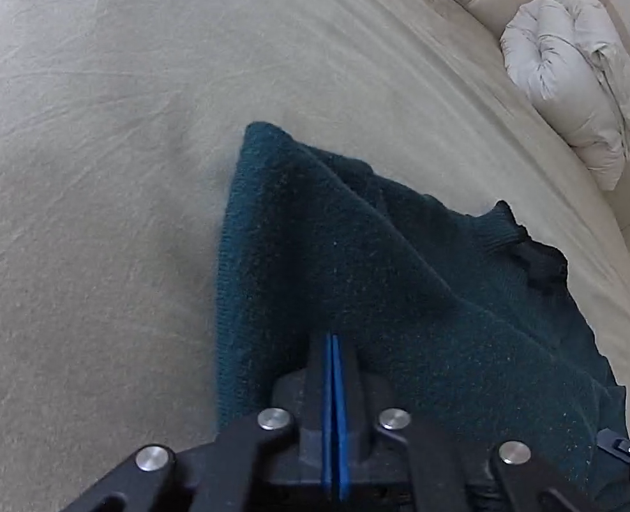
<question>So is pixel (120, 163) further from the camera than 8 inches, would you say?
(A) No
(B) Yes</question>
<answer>A</answer>
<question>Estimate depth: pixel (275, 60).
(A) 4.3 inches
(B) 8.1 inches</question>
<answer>B</answer>
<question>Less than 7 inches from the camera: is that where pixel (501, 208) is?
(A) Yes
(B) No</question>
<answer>B</answer>
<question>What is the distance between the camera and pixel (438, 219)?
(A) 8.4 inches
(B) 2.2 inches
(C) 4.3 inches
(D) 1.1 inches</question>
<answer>A</answer>
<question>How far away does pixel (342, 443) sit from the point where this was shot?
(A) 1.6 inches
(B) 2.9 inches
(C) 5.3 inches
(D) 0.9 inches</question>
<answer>B</answer>
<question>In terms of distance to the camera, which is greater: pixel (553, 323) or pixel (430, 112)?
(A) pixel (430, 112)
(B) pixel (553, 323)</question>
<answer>A</answer>
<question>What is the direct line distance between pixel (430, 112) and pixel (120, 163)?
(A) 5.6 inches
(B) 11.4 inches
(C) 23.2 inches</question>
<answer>B</answer>
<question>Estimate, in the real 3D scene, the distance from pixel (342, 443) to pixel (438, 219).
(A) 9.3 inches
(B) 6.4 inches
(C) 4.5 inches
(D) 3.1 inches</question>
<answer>B</answer>
